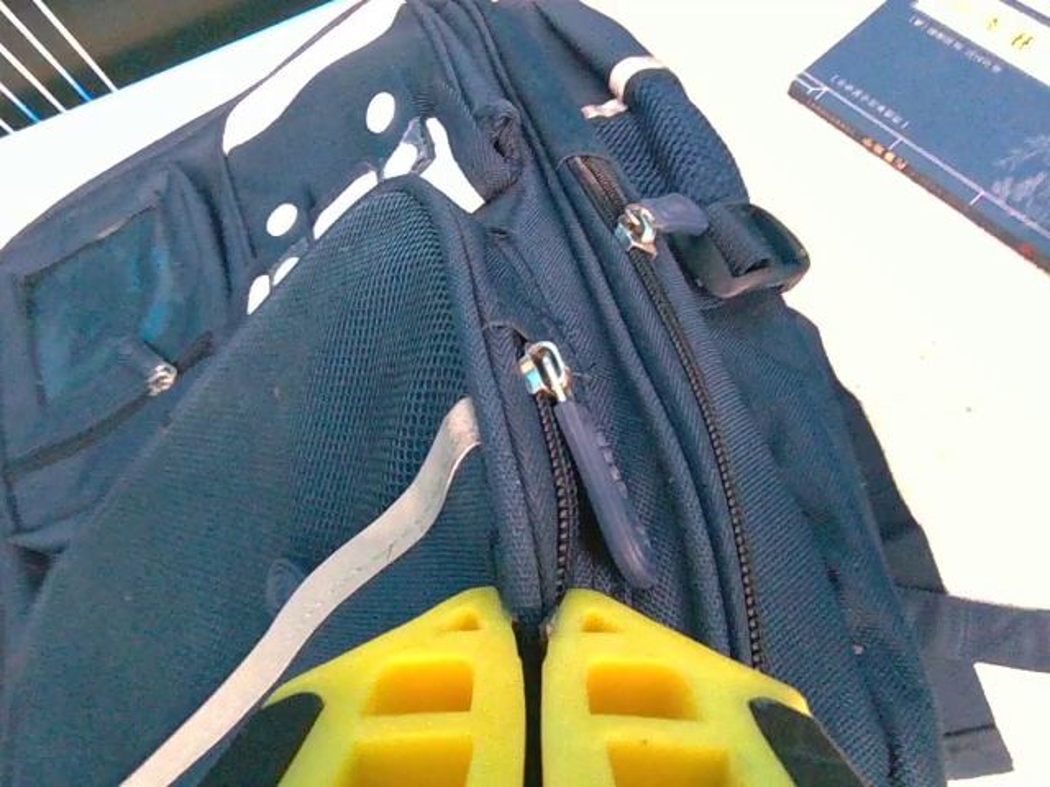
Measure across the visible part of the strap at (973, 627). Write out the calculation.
True size ≈ 2.4 cm
Endpoints: (968, 662), (978, 602)
Apparent size = sqrt((978 - 968)^2 + (662 - 602)^2) = 61 px
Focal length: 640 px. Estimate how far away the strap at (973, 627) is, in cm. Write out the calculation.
Depth = focal length * true size / apparent size = 640 * 2.4 / 61 = 25.2 cm
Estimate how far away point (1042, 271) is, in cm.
30.9
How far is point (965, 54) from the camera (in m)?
0.354
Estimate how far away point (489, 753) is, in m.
0.054
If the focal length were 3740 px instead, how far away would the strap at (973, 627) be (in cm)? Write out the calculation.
Depth = focal length * true size / apparent size = 3740 * 2.4 / 61 = 147.1 cm
